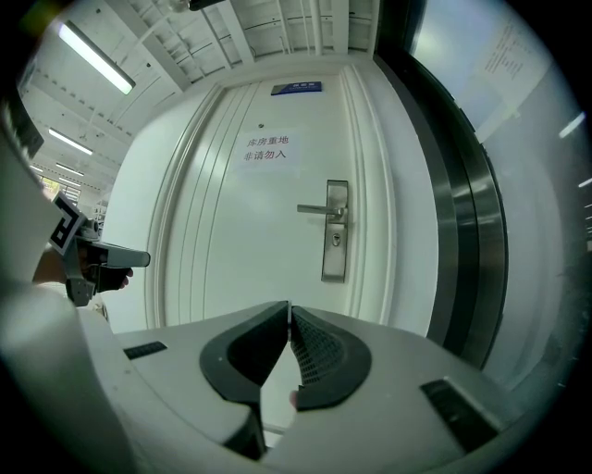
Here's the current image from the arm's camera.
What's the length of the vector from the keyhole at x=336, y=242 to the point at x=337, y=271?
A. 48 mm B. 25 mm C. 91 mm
C

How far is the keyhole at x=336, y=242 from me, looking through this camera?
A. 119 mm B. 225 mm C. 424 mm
C

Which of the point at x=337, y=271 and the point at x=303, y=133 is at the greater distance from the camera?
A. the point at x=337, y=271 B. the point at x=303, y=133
B

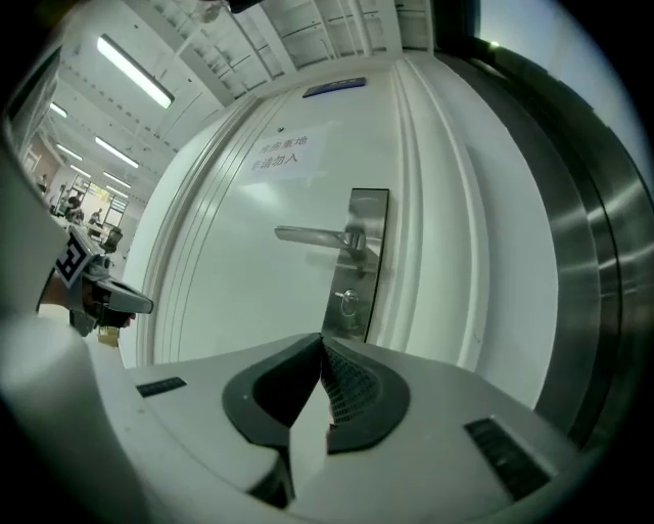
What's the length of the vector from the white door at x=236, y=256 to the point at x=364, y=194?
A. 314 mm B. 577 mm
A

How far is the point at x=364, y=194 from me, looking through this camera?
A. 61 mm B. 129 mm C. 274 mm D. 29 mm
C

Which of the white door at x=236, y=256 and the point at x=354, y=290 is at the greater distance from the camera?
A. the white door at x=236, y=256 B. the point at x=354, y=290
A

